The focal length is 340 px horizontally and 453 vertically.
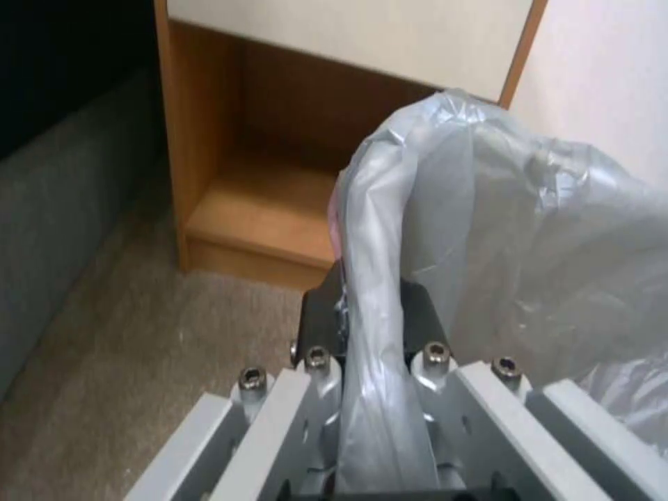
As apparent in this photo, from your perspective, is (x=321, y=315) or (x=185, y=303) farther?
(x=185, y=303)

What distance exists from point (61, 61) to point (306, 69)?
0.39m

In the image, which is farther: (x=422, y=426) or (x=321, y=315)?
(x=321, y=315)

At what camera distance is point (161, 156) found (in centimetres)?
64.1

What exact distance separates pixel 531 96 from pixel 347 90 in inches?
15.12

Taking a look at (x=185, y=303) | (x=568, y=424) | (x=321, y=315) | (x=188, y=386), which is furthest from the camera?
(x=185, y=303)

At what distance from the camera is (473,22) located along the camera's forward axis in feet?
1.11

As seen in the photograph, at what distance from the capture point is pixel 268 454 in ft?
0.23

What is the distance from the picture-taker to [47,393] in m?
0.37

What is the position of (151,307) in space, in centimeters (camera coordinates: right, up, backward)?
(-25.6, -5.4, -46.3)

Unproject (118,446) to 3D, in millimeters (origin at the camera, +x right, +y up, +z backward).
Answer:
(-233, -152, -355)

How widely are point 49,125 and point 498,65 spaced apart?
49.1 cm

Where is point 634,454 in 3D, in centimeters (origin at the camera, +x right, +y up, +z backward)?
(5.9, -3.0, -6.7)

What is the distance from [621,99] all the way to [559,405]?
0.85 meters

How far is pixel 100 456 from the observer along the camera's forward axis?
345 mm

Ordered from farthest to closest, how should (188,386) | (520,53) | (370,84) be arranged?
(370,84) > (188,386) > (520,53)

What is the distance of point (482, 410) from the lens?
7.8cm

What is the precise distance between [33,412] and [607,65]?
3.274ft

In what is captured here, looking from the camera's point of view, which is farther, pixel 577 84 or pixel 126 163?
pixel 577 84

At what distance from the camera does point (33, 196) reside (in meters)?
0.36

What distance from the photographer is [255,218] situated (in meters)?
0.52

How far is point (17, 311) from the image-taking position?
0.36 m

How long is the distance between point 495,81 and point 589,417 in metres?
0.35
